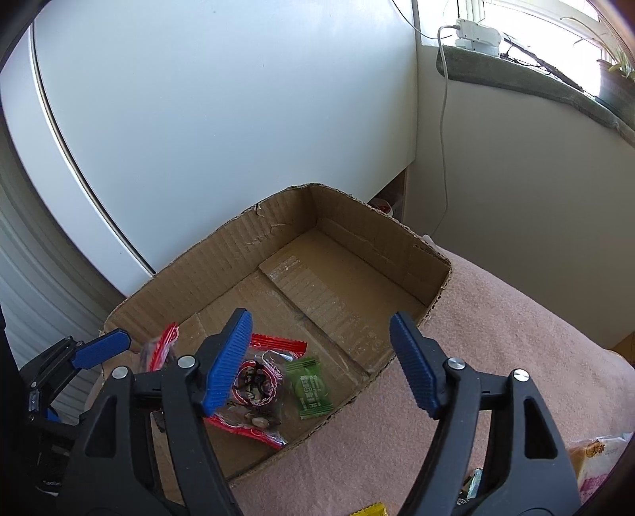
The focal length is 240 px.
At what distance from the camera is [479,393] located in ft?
0.18

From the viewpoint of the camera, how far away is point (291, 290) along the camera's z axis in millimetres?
221

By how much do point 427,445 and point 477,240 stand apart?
0.59 metres

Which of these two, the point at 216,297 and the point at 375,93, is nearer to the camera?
the point at 216,297

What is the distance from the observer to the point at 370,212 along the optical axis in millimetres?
195

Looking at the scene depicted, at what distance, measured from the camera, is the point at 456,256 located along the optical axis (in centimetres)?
22.3

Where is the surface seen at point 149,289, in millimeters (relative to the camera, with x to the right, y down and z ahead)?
(-153, 35, 180)

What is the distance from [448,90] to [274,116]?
416mm

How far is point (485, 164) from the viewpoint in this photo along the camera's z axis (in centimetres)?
43.6

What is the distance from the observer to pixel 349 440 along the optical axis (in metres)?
0.13

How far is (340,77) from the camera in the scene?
288 mm

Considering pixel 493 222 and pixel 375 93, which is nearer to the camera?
pixel 375 93

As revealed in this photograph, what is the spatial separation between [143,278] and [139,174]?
106 millimetres

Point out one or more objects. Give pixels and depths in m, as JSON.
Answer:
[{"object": "white wall panel", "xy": [218, 119], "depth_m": 0.205}]

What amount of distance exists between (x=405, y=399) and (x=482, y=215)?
1.781ft

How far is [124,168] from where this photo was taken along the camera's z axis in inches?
6.08

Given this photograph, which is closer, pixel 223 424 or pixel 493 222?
pixel 223 424

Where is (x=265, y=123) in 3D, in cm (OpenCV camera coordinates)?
(-6.1, -14.5, 24.8)
